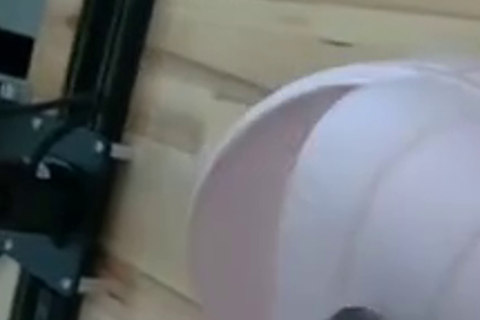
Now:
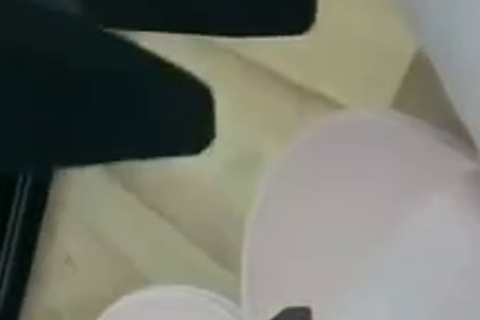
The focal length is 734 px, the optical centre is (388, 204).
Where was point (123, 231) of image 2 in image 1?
out of view
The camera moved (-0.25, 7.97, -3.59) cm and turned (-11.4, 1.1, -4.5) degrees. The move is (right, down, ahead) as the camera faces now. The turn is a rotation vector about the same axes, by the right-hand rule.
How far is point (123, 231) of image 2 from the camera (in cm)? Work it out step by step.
In image 1: out of view, so can't triangulate
Depth ≈ 57.2 cm
